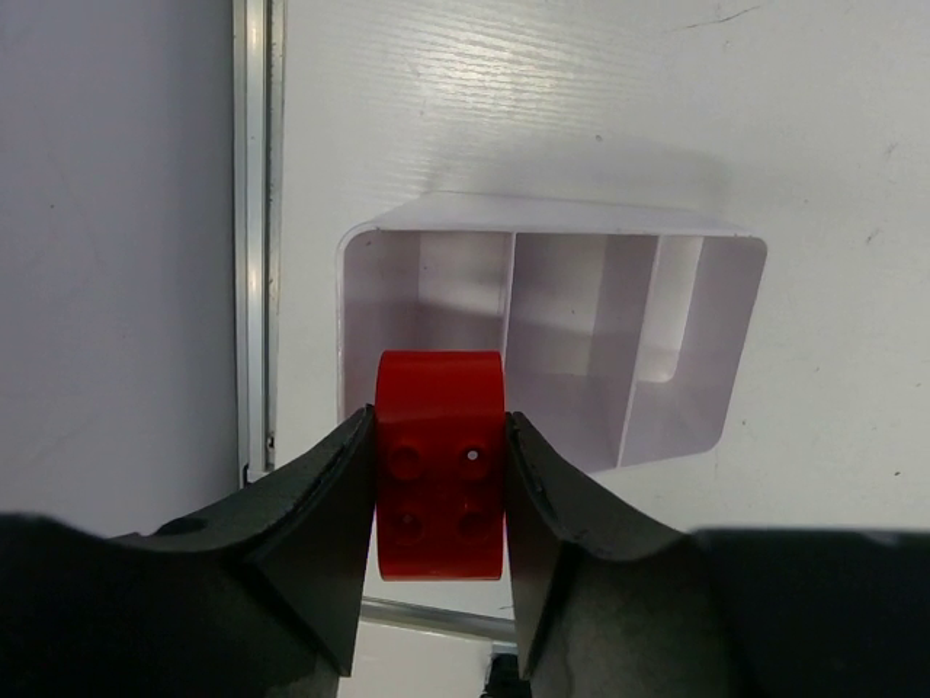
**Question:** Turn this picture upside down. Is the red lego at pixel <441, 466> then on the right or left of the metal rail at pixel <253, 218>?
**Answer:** Left.

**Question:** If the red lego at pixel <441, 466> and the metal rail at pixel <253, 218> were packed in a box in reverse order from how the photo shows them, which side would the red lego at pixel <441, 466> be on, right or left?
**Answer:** Left.

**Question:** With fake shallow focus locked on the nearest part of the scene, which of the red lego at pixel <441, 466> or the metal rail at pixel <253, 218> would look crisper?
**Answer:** The red lego.

